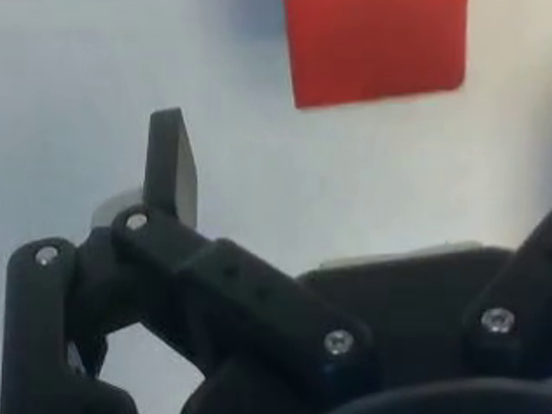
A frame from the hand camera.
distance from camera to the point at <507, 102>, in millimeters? Approx. 364 millimeters.
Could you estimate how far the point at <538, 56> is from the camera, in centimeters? Approx. 35.5 centimeters.
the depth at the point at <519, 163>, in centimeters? Approx. 37.7 centimeters.
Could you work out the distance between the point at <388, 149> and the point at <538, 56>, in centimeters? Approx. 5.7 centimeters.
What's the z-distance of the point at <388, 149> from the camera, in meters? Approx. 0.371 meters.
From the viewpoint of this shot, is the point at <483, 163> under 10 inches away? No.
